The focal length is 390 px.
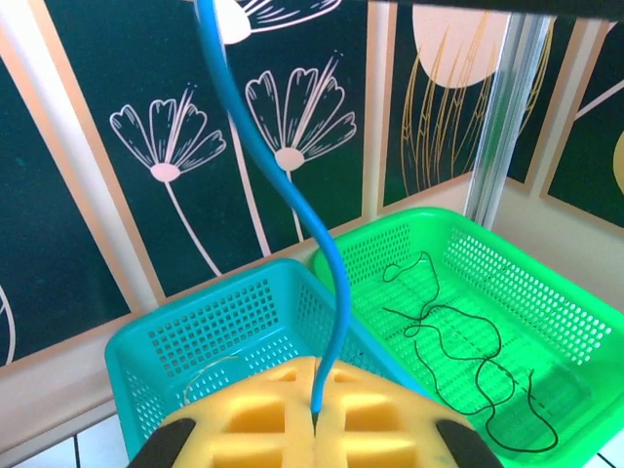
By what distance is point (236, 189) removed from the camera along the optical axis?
0.460 meters

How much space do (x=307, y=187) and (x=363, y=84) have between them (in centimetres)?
14.7

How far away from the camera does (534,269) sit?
516 mm

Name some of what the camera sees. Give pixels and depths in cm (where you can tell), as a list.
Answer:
- teal basket (195, 327): 50.0 cm
- green basket (556, 292): 49.7 cm
- black cable (487, 359)
- blue cable (292, 194)

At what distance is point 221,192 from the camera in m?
0.452

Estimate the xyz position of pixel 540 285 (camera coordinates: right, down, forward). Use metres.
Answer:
(0.309, 0.066, 0.513)

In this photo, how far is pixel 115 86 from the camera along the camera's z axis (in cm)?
34.1

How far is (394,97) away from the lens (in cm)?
51.5

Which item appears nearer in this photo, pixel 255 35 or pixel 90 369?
pixel 255 35

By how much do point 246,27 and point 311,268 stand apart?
316 millimetres

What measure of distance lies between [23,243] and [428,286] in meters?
0.537

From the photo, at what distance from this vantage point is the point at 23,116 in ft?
1.042

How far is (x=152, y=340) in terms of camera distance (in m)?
0.474

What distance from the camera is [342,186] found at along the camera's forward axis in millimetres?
550

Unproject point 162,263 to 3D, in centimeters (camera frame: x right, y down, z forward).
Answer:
(-17.6, 3.3, 45.9)

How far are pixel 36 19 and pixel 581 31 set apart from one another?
0.621 m

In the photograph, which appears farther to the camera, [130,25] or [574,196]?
[574,196]

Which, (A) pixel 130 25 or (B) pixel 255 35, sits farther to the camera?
(B) pixel 255 35
